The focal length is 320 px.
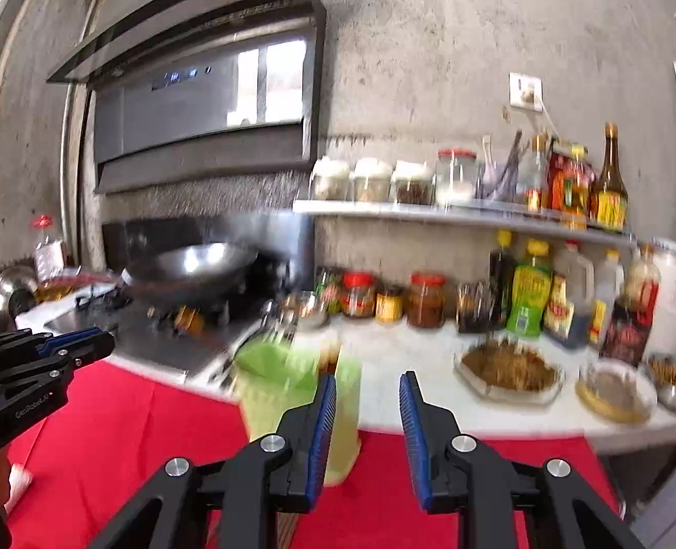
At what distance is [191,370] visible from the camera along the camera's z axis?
54.9 cm

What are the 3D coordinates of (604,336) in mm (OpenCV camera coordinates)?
(633, 134, 550)

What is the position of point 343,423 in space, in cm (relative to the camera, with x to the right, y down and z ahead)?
(0.4, 16.1, 31.9)

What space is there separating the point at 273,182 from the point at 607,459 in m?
0.992

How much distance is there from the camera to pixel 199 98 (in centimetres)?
74.5

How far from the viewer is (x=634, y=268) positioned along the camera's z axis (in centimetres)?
46.6

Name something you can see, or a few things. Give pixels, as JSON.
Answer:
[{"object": "holder", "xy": [300, 390]}]

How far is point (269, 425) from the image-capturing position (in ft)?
1.110

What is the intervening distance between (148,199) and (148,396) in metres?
0.753

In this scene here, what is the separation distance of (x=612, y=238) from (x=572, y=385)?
343 mm

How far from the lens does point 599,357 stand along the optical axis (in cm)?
54.5

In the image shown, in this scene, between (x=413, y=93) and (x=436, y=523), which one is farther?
(x=413, y=93)

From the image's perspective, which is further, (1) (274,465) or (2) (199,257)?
(2) (199,257)

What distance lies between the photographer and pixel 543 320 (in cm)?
67.9

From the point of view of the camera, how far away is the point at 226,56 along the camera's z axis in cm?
68.8

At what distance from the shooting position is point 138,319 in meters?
0.758

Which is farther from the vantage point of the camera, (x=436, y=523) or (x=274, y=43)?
(x=274, y=43)

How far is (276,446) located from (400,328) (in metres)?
0.704
